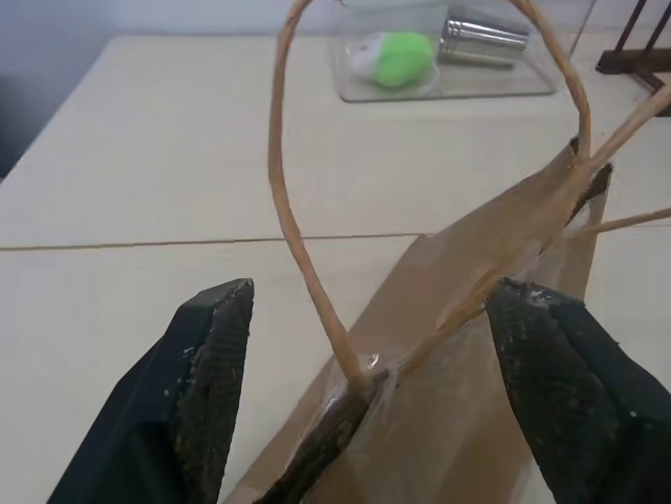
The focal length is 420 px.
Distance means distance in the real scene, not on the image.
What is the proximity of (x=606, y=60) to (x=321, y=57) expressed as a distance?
336mm

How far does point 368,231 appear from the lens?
1.007ft

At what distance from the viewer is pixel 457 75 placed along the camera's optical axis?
18.37 inches

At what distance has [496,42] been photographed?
1.509ft

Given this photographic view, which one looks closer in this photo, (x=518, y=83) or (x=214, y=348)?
(x=214, y=348)

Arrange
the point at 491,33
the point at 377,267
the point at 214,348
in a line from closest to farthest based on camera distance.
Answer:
1. the point at 214,348
2. the point at 377,267
3. the point at 491,33

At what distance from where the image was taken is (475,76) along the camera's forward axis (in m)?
0.466

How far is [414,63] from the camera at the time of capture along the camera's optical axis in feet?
1.397

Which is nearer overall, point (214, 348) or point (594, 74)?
point (214, 348)

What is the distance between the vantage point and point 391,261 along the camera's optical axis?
0.933ft

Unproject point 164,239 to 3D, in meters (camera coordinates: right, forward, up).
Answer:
(-0.126, 0.306, 0.011)

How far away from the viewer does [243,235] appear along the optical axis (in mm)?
306

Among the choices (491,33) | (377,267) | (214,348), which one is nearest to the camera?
(214,348)

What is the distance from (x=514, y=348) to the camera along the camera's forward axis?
0.088m

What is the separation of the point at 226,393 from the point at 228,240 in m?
0.232

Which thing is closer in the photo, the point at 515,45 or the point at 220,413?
the point at 220,413

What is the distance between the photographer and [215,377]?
0.073m

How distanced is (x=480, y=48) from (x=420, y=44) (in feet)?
0.297

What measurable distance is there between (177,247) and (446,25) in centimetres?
38.4

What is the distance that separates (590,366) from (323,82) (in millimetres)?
450

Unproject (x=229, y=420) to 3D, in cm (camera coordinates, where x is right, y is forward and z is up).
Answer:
(-2.1, 8.1, -3.3)

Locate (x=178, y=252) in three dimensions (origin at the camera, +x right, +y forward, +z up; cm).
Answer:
(-11.2, 29.8, 0.2)

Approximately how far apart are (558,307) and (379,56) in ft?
1.331
